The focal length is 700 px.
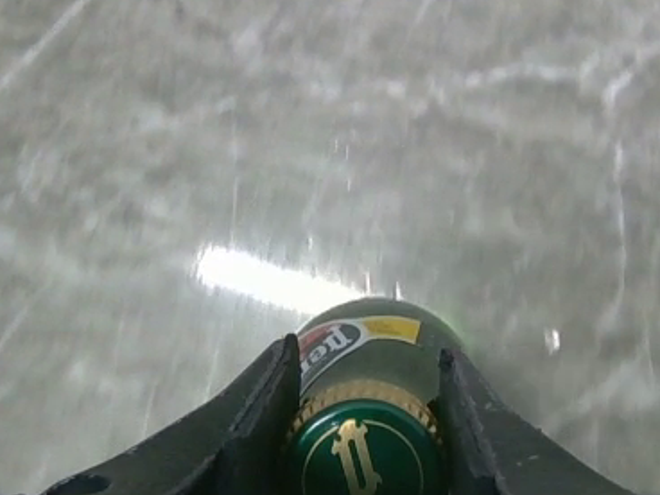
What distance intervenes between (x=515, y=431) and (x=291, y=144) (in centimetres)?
24.0

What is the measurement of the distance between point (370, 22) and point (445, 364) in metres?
0.231

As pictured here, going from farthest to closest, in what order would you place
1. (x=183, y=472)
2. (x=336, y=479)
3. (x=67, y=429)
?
(x=67, y=429) > (x=336, y=479) > (x=183, y=472)

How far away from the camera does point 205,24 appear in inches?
12.99

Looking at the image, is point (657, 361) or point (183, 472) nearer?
point (183, 472)

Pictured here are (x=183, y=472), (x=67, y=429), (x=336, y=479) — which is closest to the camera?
(x=183, y=472)

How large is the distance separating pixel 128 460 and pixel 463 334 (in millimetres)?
229

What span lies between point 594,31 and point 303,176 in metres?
0.150

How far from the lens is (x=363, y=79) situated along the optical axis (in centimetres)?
32.1

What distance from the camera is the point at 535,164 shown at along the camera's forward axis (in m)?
0.310

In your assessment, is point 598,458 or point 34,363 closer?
point 598,458

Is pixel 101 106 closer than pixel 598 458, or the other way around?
pixel 598 458

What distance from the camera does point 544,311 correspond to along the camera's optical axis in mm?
300

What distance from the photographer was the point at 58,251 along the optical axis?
31.9 centimetres

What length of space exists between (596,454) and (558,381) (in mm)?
35

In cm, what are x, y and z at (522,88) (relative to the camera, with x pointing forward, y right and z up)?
(31.5, 8.8, 7.2)

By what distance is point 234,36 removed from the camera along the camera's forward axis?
328 mm

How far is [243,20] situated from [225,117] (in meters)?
0.046

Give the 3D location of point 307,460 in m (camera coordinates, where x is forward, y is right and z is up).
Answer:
(0.109, -0.003, -0.033)

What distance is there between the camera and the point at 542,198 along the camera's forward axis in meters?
0.307

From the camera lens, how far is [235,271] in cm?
31.2

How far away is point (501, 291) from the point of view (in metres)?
0.303

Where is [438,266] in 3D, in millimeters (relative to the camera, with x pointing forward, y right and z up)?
(306, 48, -8)
